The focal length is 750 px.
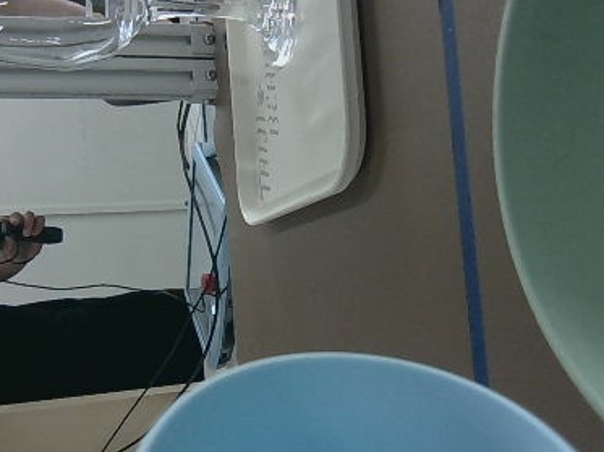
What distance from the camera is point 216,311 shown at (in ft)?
3.479

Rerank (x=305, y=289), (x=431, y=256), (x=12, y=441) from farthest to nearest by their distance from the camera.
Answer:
(x=12, y=441) > (x=305, y=289) > (x=431, y=256)

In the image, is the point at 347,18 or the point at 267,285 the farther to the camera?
the point at 267,285

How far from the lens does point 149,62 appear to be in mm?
644

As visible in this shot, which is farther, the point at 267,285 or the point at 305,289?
the point at 267,285

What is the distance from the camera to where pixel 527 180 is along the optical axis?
0.176 m

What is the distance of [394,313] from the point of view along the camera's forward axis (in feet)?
1.199

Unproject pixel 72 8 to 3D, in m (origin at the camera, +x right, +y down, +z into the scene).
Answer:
(-0.134, -0.127, 0.438)

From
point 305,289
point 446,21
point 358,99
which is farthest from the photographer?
point 305,289

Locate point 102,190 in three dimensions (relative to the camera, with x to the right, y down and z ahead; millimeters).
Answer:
(-668, -120, 2512)

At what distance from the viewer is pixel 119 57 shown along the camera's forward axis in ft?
2.084

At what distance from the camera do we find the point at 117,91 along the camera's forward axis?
640mm

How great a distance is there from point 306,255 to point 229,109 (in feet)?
0.650

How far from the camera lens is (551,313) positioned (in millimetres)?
163

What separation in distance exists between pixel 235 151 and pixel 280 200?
0.281 feet

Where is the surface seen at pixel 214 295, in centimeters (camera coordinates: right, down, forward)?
(-12.2, 9.7, 104.7)

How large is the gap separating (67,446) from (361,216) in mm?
949

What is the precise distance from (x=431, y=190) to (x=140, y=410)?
99.1 cm

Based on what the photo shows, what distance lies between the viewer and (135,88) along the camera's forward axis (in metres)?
0.643

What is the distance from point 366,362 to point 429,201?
154 millimetres

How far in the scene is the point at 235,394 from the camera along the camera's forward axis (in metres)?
0.179

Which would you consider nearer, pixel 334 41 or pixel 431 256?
pixel 431 256

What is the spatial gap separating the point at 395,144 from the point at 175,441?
0.219 meters
